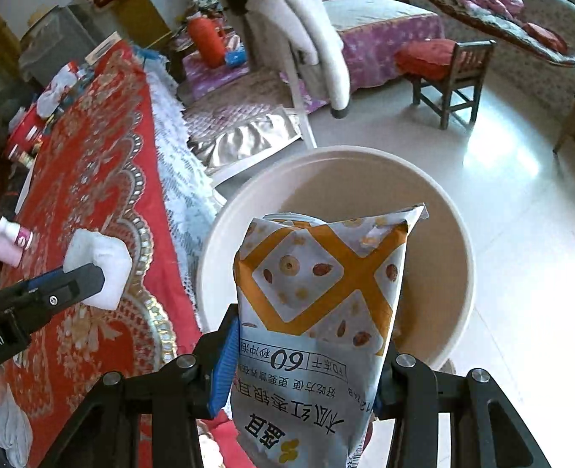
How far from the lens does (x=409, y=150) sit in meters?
1.074

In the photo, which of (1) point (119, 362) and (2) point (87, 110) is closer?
(1) point (119, 362)

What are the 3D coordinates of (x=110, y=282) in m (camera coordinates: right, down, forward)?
(-0.110, 0.029, 0.133)

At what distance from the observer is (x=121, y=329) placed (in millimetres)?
199

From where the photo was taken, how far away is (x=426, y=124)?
1.117 meters

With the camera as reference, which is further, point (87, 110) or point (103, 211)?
point (87, 110)

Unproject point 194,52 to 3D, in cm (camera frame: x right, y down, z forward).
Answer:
(-64.3, -127.1, 140.6)

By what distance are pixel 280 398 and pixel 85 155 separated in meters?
0.627

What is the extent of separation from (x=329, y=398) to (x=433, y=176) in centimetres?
114.9

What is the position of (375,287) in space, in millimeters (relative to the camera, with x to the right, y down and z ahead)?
(29, 17, 80)

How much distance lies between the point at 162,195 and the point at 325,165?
206 millimetres

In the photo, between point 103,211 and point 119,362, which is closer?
point 119,362

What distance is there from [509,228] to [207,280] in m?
1.131

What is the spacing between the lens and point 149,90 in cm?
50.6

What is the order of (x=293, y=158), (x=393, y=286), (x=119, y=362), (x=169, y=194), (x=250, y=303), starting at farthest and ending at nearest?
(x=169, y=194) → (x=293, y=158) → (x=119, y=362) → (x=250, y=303) → (x=393, y=286)

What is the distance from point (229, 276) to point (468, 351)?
848mm

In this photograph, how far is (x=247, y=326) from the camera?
9.8 centimetres

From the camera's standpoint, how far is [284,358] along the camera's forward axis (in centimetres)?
8.6

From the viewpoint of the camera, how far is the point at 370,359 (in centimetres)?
7.1

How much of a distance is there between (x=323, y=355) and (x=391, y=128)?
131.8 centimetres

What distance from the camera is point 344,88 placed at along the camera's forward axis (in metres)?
0.642

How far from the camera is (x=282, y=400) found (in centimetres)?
8.2

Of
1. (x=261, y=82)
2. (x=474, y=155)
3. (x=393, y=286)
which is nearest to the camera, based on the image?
(x=393, y=286)
